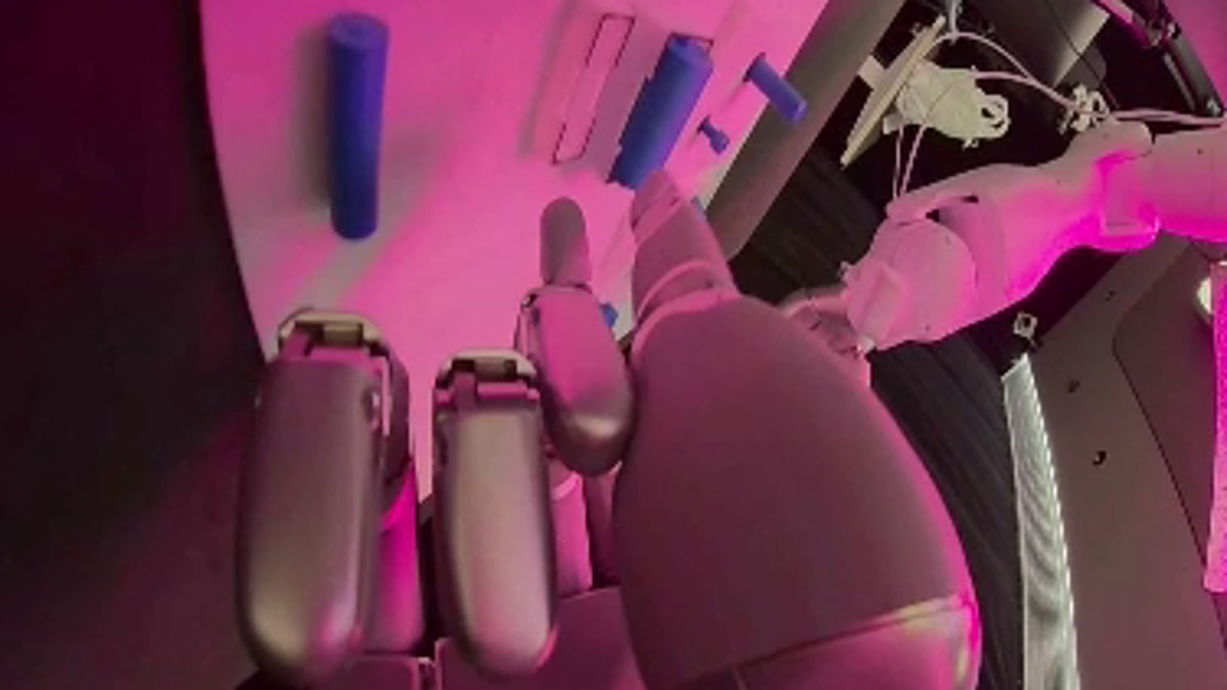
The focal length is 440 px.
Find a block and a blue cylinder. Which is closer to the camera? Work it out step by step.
Block: at (662, 109), depth ≈ 17.4 cm
Blue cylinder: at (358, 129), depth ≈ 8.4 cm
Comparison: 8.4 < 17.4
Answer: blue cylinder
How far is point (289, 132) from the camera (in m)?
0.08
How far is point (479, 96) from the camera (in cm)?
12.7
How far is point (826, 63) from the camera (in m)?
0.45
